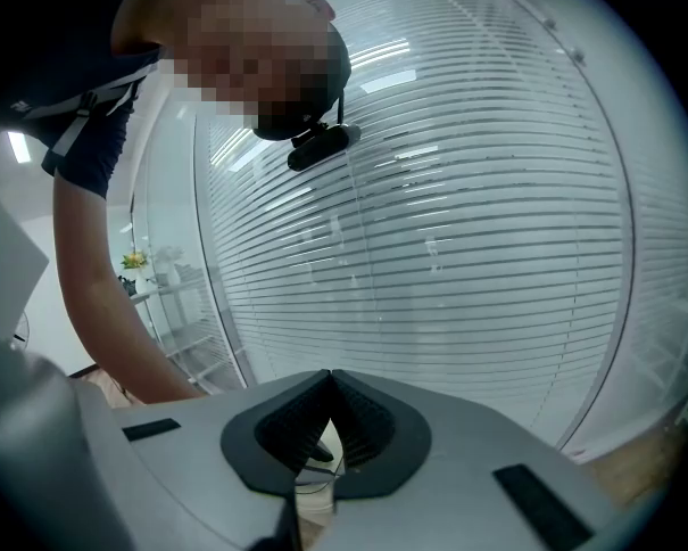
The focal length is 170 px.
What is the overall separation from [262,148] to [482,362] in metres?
0.602

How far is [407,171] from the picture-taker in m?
0.218

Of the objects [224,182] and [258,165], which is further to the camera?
[224,182]

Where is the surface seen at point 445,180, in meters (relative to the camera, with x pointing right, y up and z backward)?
(0.140, 0.131, -0.203)

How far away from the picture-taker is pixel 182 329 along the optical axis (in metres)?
0.777

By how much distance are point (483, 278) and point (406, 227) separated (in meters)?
0.138

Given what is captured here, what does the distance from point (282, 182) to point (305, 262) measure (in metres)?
0.165

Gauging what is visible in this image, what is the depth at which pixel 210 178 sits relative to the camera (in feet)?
1.277

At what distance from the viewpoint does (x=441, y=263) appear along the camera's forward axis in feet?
0.764

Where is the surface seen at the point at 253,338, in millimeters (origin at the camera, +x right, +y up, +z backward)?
(-283, -196, -476)

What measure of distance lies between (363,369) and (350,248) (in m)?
0.249

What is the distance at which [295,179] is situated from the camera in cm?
28.9

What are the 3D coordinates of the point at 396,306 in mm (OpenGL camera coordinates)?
(87, -52, -277)

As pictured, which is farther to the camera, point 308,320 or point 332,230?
point 308,320

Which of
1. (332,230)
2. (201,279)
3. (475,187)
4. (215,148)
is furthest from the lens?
(201,279)

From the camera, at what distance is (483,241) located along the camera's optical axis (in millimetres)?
203

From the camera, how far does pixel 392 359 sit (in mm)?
300

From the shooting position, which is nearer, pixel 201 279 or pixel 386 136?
pixel 386 136

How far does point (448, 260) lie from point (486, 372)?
226 mm

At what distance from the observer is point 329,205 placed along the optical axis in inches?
10.94

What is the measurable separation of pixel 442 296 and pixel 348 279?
157mm

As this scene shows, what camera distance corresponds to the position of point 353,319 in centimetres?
31.5

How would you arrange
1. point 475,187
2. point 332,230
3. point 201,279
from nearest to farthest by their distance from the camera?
point 475,187
point 332,230
point 201,279
